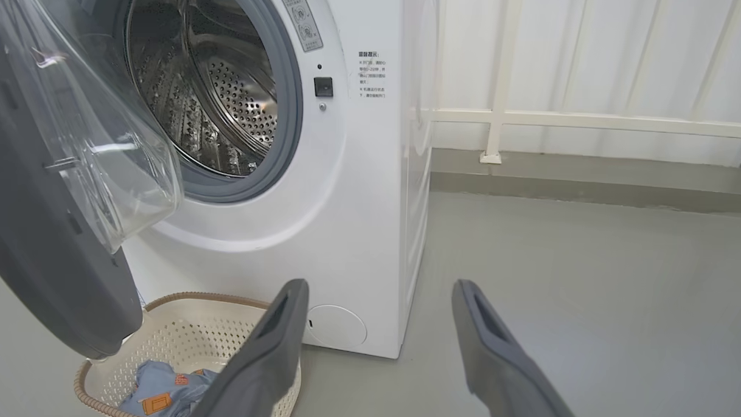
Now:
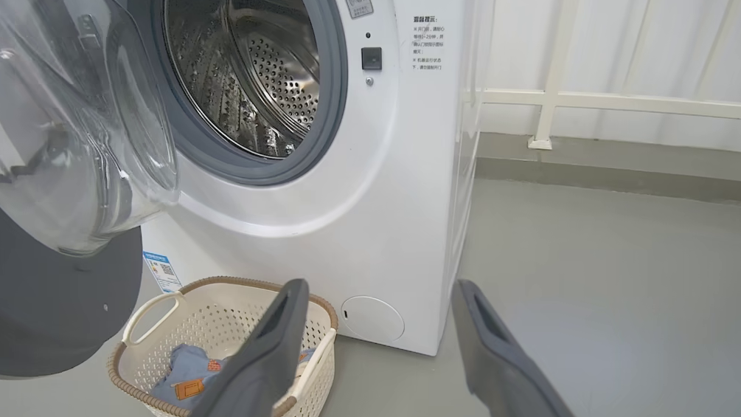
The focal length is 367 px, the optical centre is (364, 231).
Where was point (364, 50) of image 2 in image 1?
[316, 79]
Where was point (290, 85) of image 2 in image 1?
[251, 107]
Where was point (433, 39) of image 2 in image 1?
[376, 71]
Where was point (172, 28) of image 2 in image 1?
[135, 54]
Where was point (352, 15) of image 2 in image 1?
[304, 48]
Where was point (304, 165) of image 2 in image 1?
[267, 182]
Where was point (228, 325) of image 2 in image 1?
[194, 341]
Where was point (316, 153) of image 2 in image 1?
[277, 170]
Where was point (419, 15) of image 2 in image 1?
[363, 50]
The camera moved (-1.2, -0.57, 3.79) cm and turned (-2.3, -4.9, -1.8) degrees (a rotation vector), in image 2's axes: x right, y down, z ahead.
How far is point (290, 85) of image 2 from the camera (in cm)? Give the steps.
In image 1: (251, 107)
Lens distortion: small
With the camera's turn undone = (251, 107) rotated by (2.3, 4.9, 1.8) degrees = (287, 90)
Shift in y = 90 - 85 = 5 px, too small to triangulate
Depth by eye ≈ 73.7 cm
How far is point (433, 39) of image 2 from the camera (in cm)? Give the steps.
In image 1: (376, 71)
Lens distortion: small
With the camera's turn undone = (376, 71) rotated by (2.3, 4.9, 1.8) degrees = (414, 53)
Shift in x = 414 - 433 = -19 px
Pixels from centre = 414 - 364 = 50 px
Depth = (focal length · move right - pixels from centre · move ahead) / shift = (367 · (-1.2) - 50 · 3.79) / (-19) = (-440.4 - 189.5) / (-19) = -629.9 / (-19) = 33.2 cm
